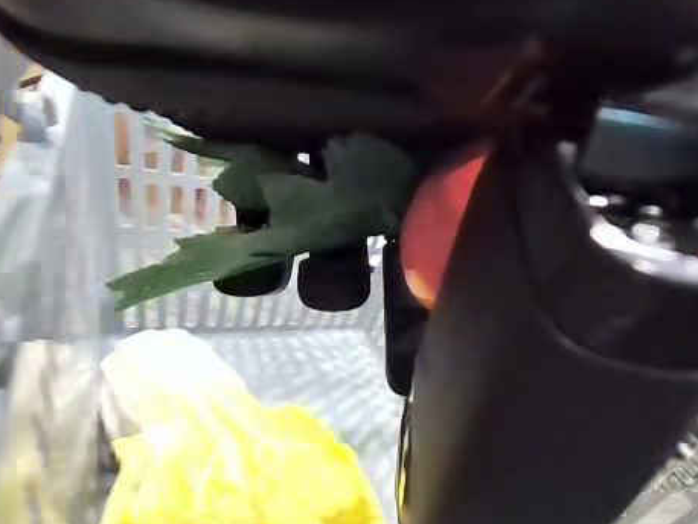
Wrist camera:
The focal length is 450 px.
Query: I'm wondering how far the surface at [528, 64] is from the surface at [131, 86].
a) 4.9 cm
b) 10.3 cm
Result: a) 4.9 cm
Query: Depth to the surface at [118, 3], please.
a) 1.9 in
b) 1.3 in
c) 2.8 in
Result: a) 1.9 in
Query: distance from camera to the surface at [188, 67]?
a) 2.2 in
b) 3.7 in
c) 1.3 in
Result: a) 2.2 in
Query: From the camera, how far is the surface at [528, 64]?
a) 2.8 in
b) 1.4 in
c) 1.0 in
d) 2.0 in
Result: d) 2.0 in
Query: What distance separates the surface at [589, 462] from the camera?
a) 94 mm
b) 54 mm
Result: b) 54 mm
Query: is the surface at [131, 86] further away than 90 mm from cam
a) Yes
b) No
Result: b) No
